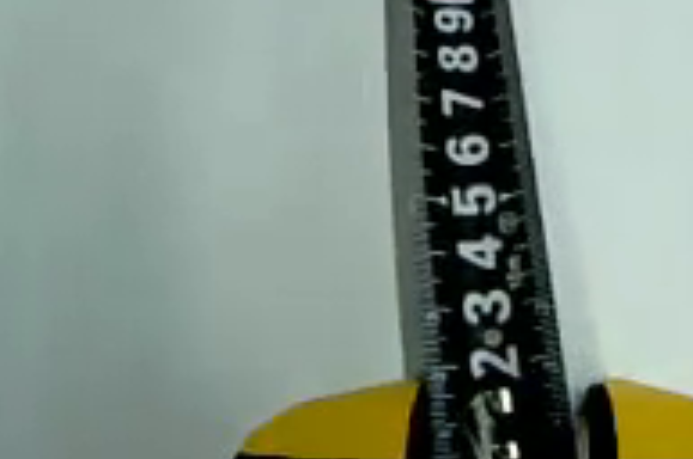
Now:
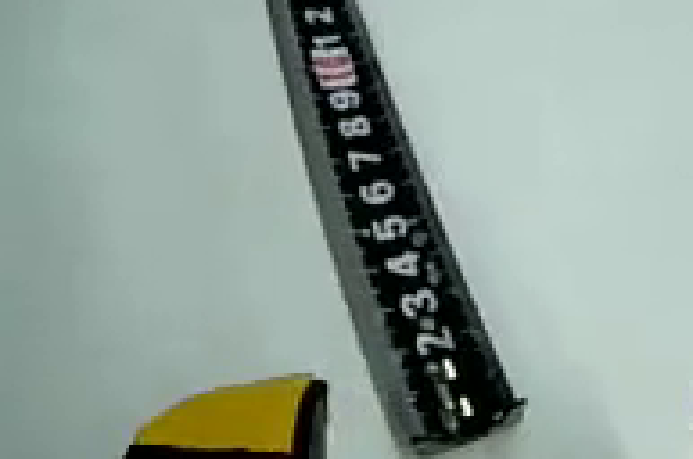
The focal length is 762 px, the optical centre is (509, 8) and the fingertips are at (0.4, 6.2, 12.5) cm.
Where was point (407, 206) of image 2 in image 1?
[502, 175]
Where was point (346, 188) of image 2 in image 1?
[429, 136]
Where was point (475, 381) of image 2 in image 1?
[534, 424]
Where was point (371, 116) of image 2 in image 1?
[482, 48]
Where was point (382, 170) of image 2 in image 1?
[481, 121]
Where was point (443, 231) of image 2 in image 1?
[539, 214]
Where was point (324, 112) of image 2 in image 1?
[424, 33]
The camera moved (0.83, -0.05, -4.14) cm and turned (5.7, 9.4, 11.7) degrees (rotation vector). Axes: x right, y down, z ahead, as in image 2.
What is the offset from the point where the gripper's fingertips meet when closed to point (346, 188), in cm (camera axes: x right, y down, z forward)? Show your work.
Same point in image 1: (429, 136)
Lens distortion: too large to triangulate
Estimated depth: about 18.1 cm
Right of the camera: about -4.0 cm
Down from the camera: about 4.4 cm
Offset = (right, down, depth) - fingertips = (-4.0, 4.4, 18.1) - (0.4, 6.2, 12.5) = (-4.4, -1.8, 5.6) cm
Is that point where the fingertips would close? no
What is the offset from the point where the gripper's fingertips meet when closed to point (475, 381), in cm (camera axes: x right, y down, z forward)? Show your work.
Same point in image 1: (534, 424)
Lens distortion: large, but it has little effect on this depth
With the camera's turn undone = (534, 424) rotated by (-5.7, -9.4, -11.7) degrees = (504, 526)
Shift in y = 526 - 381 = 145 px
Pixels from centre = 526 - 8 = 518 px
Depth = (focal length * move down - pixels from centre * move ahead) / shift = (762 * (-0.05) - 518 * (-4.14)) / 145 = (-38.1 - (-2144.52)) / 145 = 2106.42 / 145 = 14.5 cm
Right of the camera: about -0.7 cm
Down from the camera: about 7.7 cm
Offset = (right, down, depth) - fingertips = (-0.7, 7.7, 14.5) - (0.4, 6.2, 12.5) = (-1.1, 1.5, 2.0) cm
Is that point where the fingertips would close? no
